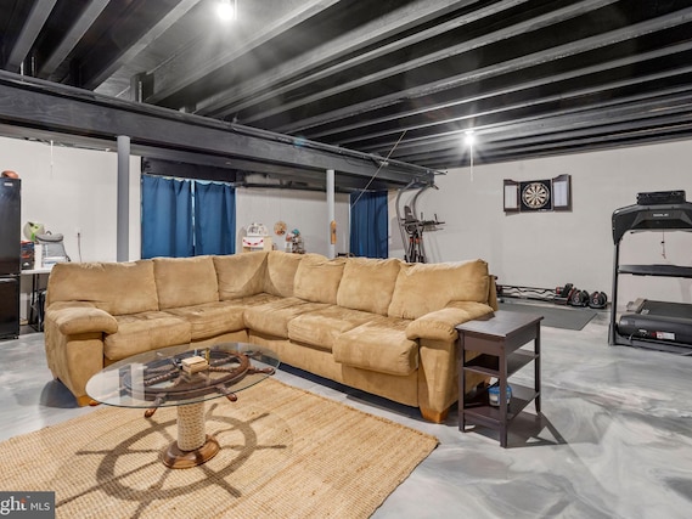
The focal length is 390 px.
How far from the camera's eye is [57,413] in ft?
8.41

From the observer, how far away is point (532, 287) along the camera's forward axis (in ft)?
23.7

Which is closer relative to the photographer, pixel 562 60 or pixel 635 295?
pixel 562 60

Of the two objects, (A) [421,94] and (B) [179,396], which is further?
(A) [421,94]

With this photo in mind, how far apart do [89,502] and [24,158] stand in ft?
16.7

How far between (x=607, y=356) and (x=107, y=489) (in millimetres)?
4113

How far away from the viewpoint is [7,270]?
173 inches

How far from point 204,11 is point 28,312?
4.66 m

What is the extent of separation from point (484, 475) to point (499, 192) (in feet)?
21.8

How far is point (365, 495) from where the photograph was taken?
171cm

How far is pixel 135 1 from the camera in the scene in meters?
2.71

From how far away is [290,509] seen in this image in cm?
162

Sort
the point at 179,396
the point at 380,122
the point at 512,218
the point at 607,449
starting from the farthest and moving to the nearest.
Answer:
the point at 512,218 → the point at 380,122 → the point at 607,449 → the point at 179,396

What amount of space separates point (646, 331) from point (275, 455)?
13.2 feet

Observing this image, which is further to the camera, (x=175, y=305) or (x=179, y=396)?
(x=175, y=305)

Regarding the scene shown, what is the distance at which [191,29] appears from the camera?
10.6ft

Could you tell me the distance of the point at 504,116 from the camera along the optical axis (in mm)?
5031

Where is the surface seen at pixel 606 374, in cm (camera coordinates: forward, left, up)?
(321, -221, -98)

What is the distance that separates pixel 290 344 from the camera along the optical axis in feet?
10.6

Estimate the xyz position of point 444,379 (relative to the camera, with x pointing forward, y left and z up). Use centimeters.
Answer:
(230, -59, -72)

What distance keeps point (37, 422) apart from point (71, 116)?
2.86 metres

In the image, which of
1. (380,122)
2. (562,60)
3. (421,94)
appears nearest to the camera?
(562,60)

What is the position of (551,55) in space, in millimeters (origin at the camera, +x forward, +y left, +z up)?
(3127, -1697, 1686)
